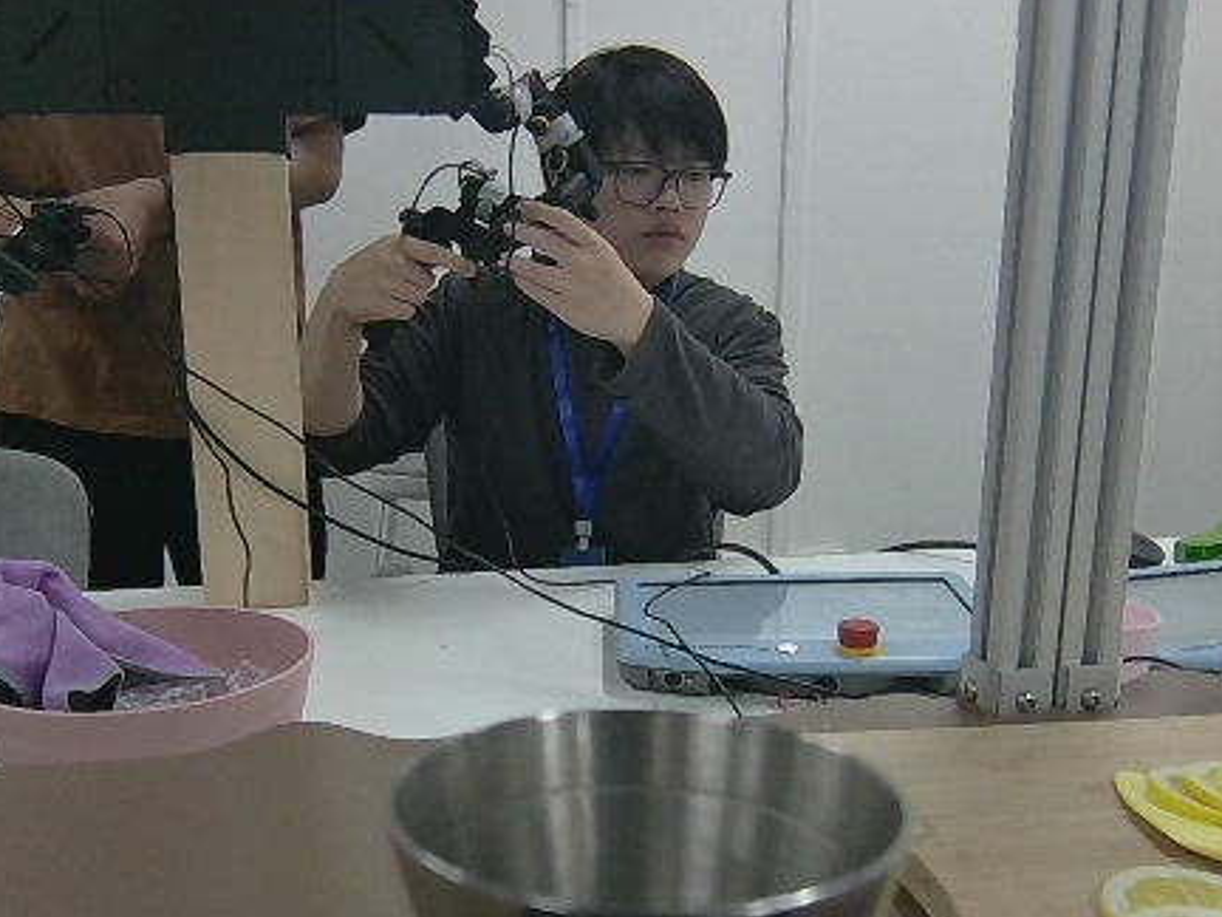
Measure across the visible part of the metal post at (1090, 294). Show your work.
True size ~ 6.7 cm
Opposite edges: (998, 287), (1153, 300)
Size in pixels = sqrt((1153 - 998)**2 + (300 - 287)**2) = 156 px
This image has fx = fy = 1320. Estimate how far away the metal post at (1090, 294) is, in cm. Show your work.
Distance = focal length * true size / size in pixels = 1320 * 6.7 / 156 = 56.7 cm
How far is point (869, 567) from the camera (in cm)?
128.7
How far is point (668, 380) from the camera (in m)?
1.167
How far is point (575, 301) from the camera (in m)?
1.127
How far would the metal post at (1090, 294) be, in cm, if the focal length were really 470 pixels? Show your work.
Distance = focal length * true size / size in pixels = 470 * 6.7 / 156 = 20.2 cm
